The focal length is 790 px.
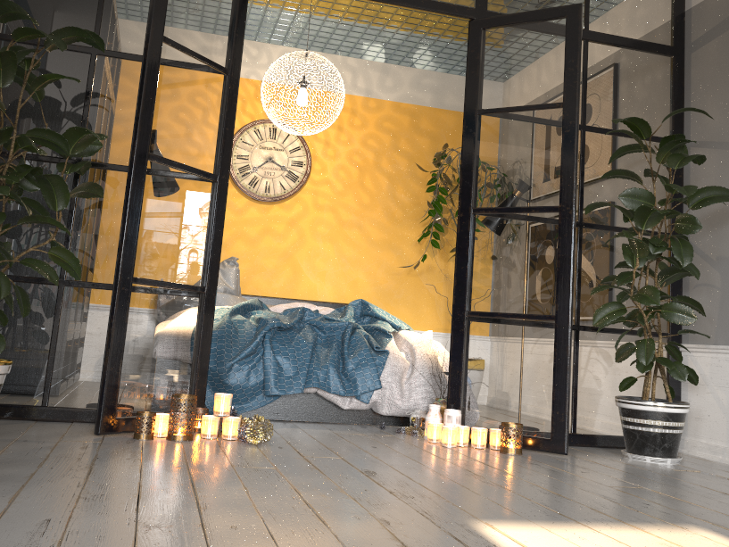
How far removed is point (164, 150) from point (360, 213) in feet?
11.3

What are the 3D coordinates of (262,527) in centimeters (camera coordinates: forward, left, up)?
(203, 25, -63)

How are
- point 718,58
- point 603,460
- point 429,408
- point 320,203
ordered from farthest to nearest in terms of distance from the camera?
point 320,203 > point 718,58 > point 429,408 > point 603,460

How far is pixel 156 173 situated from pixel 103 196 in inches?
17.0

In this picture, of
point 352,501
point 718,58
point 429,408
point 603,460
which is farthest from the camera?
point 718,58

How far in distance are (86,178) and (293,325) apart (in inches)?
56.1

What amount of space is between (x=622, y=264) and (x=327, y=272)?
3.05 metres

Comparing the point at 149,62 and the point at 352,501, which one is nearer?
the point at 352,501

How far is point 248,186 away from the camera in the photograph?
6.62 meters

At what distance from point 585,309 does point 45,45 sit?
3066mm

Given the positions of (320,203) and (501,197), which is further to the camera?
(320,203)

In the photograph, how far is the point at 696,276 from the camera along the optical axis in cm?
398

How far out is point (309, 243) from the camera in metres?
6.77

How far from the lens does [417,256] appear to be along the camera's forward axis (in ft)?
23.0

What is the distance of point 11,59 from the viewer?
3.14 m

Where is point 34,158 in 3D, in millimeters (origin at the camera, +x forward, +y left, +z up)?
(3734, 1575, 549)

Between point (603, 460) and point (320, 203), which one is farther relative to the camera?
point (320, 203)

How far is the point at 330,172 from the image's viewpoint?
686cm

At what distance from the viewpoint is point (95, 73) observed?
3.83 m

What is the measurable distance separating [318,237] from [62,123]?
10.6 ft

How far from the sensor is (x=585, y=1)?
4575mm

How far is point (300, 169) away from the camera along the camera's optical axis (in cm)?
674

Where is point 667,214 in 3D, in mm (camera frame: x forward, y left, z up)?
(3971, -1530, 298)
